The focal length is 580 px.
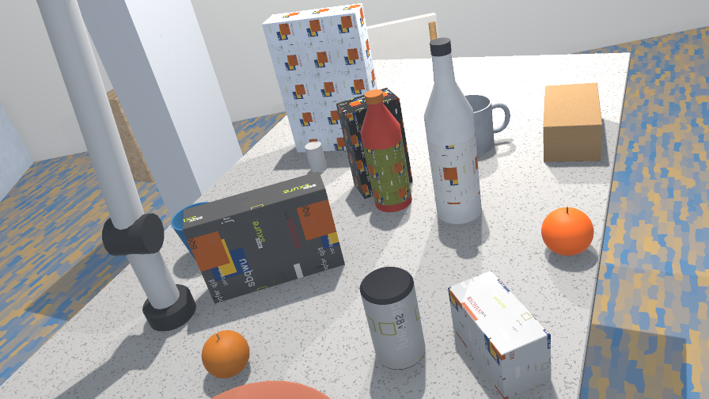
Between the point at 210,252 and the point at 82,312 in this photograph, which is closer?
the point at 210,252

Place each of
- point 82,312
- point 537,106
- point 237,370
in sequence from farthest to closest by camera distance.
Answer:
point 537,106, point 82,312, point 237,370

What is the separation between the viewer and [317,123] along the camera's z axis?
124.8cm

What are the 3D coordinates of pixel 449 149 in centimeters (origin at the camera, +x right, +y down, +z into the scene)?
(14.5, -7.7, 89.9)

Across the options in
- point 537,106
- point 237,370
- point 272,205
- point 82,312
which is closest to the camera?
point 237,370

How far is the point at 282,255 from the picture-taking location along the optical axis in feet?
2.971

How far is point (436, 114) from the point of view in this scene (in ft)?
2.887

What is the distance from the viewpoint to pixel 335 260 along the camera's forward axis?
0.934 metres

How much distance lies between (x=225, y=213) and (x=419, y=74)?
2.795 feet

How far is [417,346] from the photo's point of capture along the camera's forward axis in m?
0.732

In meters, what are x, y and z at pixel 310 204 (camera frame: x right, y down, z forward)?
(-0.065, 0.008, 0.871)

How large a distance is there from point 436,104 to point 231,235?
1.190 ft

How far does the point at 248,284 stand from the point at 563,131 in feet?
1.992

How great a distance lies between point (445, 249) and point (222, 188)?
20.92 inches

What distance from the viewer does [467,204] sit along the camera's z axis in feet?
3.135

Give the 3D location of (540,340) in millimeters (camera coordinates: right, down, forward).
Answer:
(207, 157, 649)

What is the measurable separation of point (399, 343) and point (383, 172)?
1.178 feet

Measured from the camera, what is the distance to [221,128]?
2057mm

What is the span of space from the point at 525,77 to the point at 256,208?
837 mm

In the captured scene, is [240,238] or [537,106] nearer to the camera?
[240,238]

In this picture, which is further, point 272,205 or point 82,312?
point 82,312

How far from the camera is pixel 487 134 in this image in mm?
1131

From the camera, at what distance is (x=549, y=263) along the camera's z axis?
855 mm
